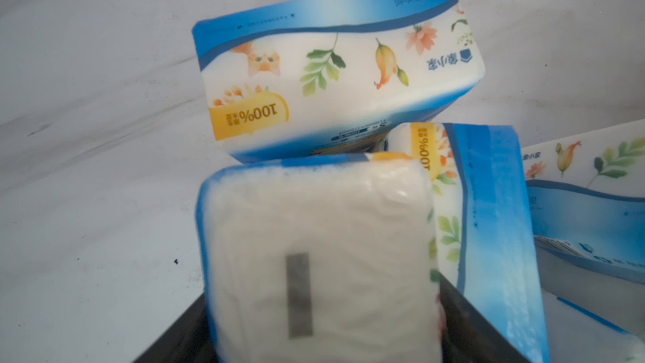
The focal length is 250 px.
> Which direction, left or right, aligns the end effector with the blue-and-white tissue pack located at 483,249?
right
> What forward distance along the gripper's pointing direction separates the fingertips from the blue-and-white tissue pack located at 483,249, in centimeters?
1.5 cm
